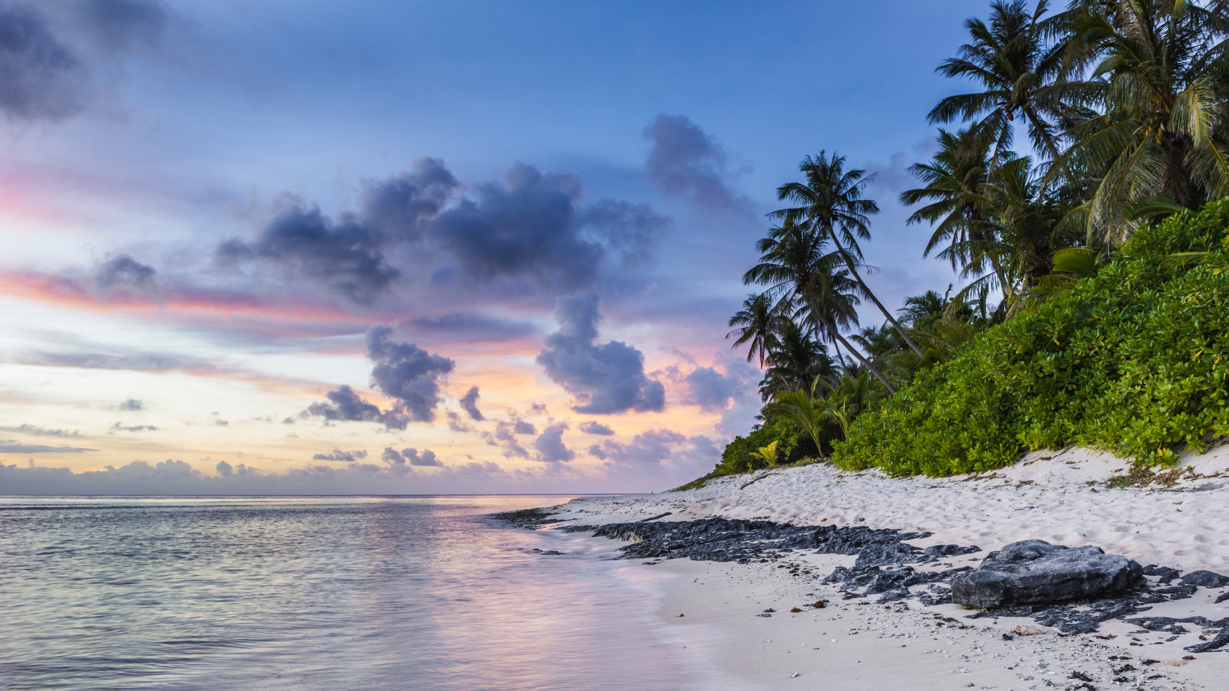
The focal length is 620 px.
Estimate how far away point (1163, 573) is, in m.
4.785
